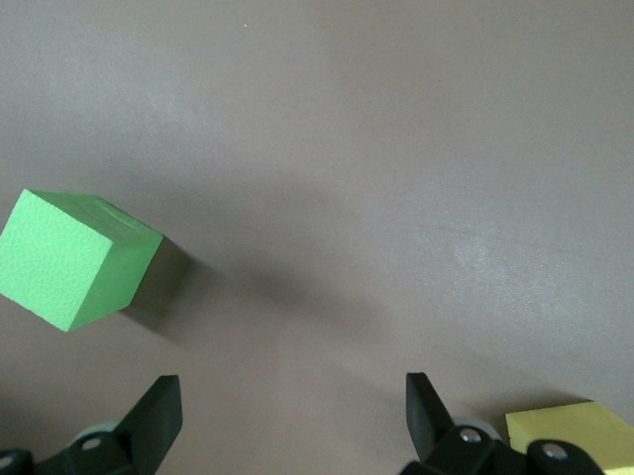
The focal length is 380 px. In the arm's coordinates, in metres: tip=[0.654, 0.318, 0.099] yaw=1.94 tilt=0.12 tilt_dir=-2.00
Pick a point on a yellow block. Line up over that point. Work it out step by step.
Yellow block: pixel (584, 425)
Where the gripper would land: (314, 321)
Gap right in the picture ≈ 0.167 m
Gap up in the picture ≈ -0.059 m
Picture right, in the arm's axes = (cos(yaw), sin(yaw)) = (cos(1.94), sin(1.94)) = (-0.361, 0.933)
Picture up, in the arm's axes = (-sin(yaw), cos(yaw)) = (-0.933, -0.361)
Move = gap right · picture right + gap up · picture up = 0.167 · (-0.361, 0.933) + (-0.059) · (-0.933, -0.361) = (-0.005, 0.177) m
New position = tip + move = (0.654, 0.318) + (-0.005, 0.177) = (0.649, 0.495) m
Distance to move = √((-0.005)² + 0.177²) = 0.177 m
Lined up already (within 0.02 m)? 0.177 ≥ 0.02, so no
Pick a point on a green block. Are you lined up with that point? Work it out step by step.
Green block: pixel (75, 256)
Where the gripper would land: (314, 321)
Gap right in the picture ≈ -0.130 m
Gap up in the picture ≈ 0.050 m
Picture right, in the arm's axes = (cos(yaw), sin(yaw)) = (cos(1.94), sin(1.94)) = (-0.361, 0.933)
Picture up, in the arm's axes = (-sin(yaw), cos(yaw)) = (-0.933, -0.361)
Move = gap right · picture right + gap up · picture up = -0.130 · (-0.361, 0.933) + 0.050 · (-0.933, -0.361) = (0.000, -0.139) m
New position = tip + move = (0.654, 0.318) + (0.000, -0.139) = (0.654, 0.179) m
Distance to move = √(0.000² + (-0.139)²) = 0.139 m
Lined up (within 0.02 m)? 0.139 ≥ 0.02, so no
